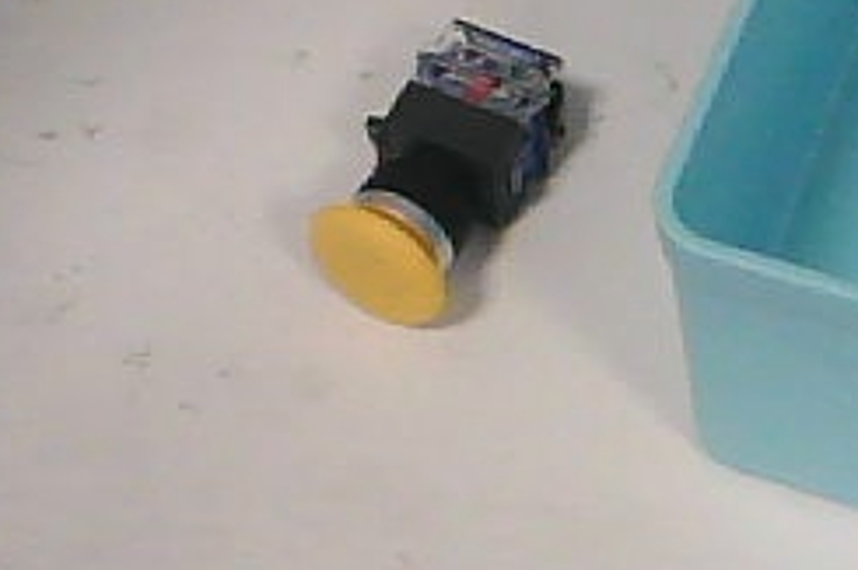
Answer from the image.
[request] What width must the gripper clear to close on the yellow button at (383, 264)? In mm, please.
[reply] 38 mm
